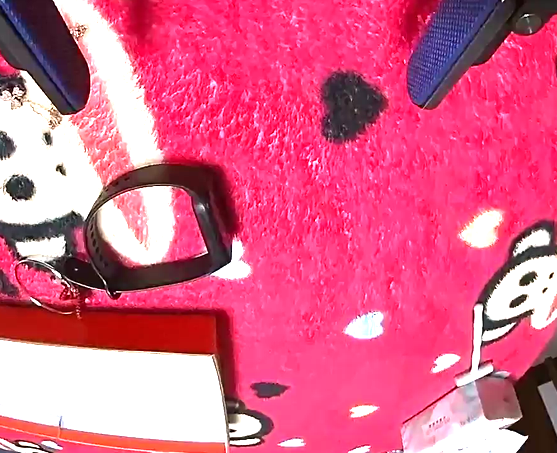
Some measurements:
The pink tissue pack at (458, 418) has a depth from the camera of 34.3 centimeters.
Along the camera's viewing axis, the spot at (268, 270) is 22.4 centimeters out.
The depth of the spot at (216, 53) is 14.4 centimeters.
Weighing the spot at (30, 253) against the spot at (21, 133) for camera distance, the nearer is the spot at (21, 133).
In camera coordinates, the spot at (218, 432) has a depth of 34.9 centimeters.
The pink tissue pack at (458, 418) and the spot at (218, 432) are 24.9 centimeters apart.
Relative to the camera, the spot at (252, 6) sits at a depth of 13.3 centimeters.
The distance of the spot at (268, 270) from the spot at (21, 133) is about 15.3 centimeters.
